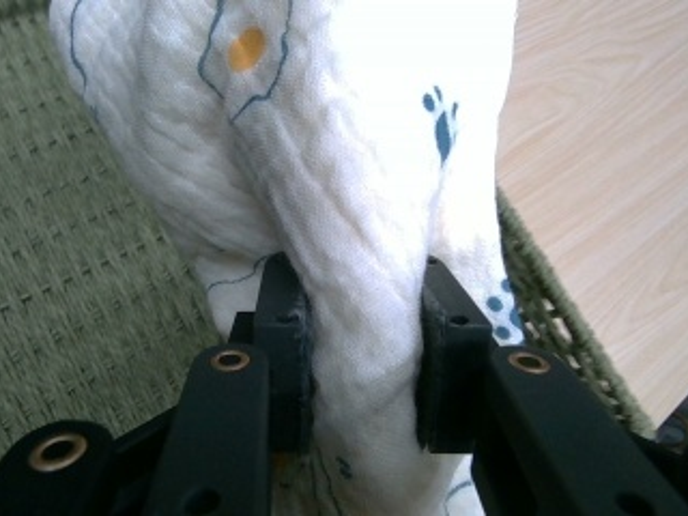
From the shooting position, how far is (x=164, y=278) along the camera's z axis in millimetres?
254

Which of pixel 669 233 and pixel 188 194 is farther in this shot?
pixel 669 233

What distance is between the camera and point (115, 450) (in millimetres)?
58

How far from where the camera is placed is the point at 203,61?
8.6cm

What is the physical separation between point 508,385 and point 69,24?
0.376ft

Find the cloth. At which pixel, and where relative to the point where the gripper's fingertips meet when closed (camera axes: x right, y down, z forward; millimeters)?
(327,194), offset (-4, -18, -33)

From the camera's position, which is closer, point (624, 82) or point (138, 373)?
point (138, 373)

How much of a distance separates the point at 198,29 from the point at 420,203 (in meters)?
0.052

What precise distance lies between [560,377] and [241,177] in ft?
0.219

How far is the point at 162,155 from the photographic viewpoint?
0.094 metres

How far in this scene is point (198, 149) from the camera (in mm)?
94

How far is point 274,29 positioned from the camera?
0.078 metres

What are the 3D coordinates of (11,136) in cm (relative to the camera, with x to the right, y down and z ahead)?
(-18.5, -6.8, 24.5)

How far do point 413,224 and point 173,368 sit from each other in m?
0.201

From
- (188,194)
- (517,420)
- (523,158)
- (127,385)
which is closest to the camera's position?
(517,420)

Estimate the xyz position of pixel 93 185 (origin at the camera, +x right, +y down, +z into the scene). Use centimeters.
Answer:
(-14.2, -4.1, 25.3)

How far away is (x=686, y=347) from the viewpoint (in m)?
0.378

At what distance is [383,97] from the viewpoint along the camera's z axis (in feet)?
0.267
